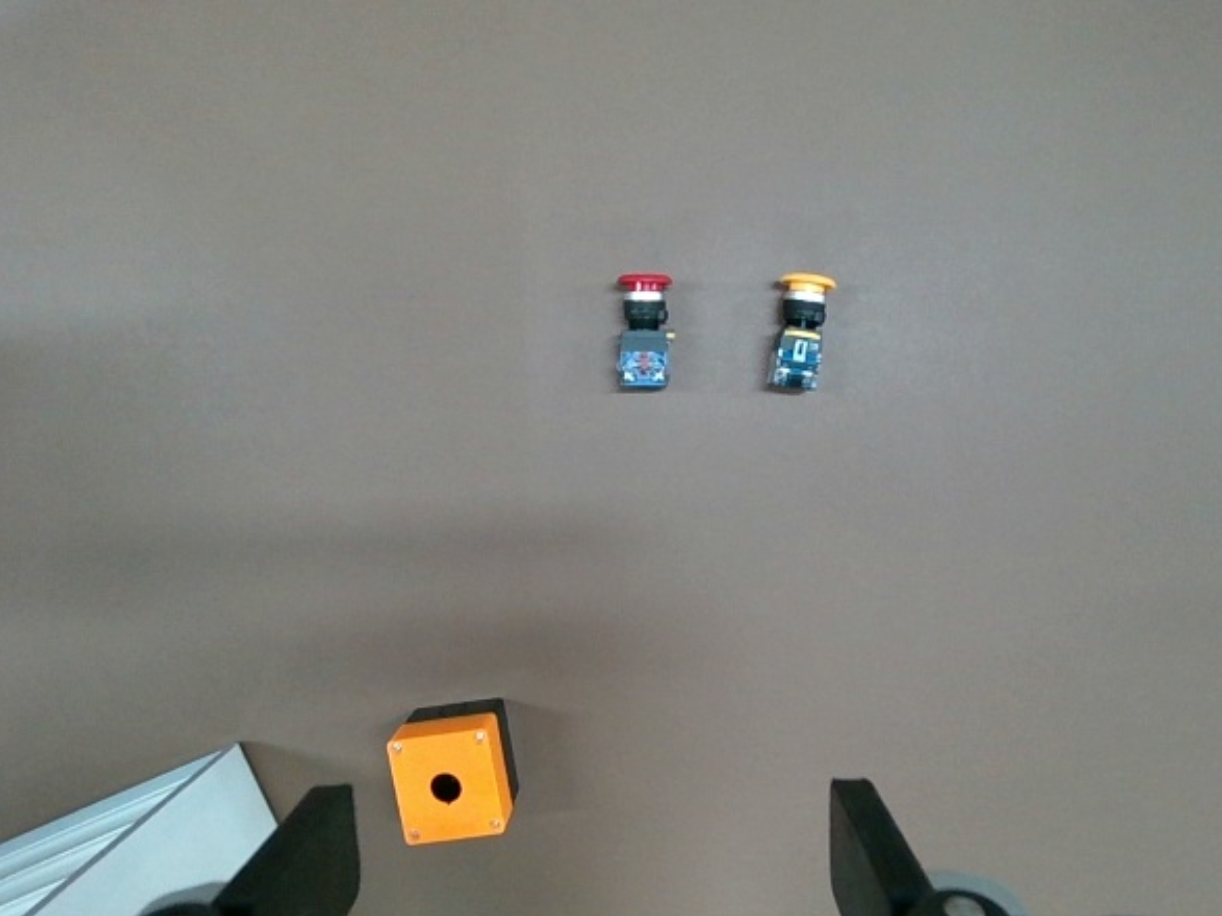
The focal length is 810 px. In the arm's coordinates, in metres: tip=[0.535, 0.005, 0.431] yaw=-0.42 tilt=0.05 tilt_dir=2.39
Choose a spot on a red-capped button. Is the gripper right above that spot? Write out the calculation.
Red-capped button: at (638, 282)
Going straight down, the gripper lands at: (651, 523)
Error right in the picture ≈ -0.006 m
Error up in the picture ≈ 0.170 m
Picture right, in the arm's axes = (cos(yaw), sin(yaw)) = (cos(-0.42), sin(-0.42)) = (0.913, -0.408)
Picture up, in the arm's axes = (-sin(yaw), cos(yaw)) = (0.408, 0.913)
Move = error right × picture right + error up × picture up = -0.006 × (0.913, -0.408) + 0.170 × (0.408, 0.913) = (0.064, 0.158) m
New position = tip + move = (0.535, 0.005) + (0.064, 0.158) = (0.599, 0.163) m
Length of the move = √(0.064² + 0.158²) = 0.170 m
Lined up (within 0.02 m)? 0.170 ≥ 0.02, so no
